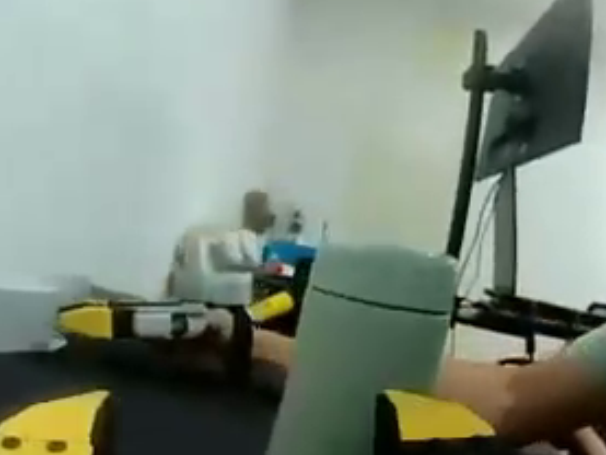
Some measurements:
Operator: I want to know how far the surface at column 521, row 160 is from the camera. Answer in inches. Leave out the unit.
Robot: 34.5
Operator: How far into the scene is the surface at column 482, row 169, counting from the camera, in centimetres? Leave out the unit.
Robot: 114.9
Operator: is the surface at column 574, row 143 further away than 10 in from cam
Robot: Yes.
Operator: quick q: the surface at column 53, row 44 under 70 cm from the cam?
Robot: Yes.
